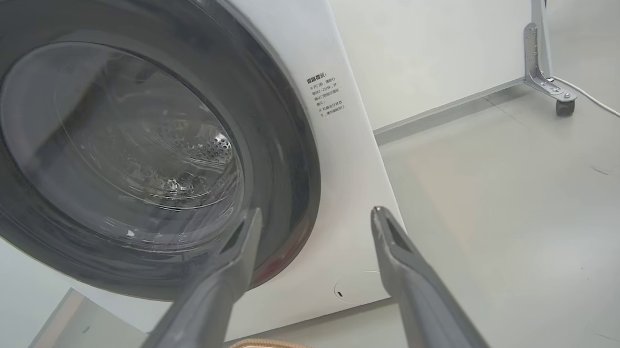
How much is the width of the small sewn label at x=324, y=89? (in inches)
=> 1.3 inches.
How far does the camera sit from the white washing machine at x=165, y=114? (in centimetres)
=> 35.5 centimetres.
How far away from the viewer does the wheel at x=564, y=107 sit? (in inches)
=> 29.4 inches.
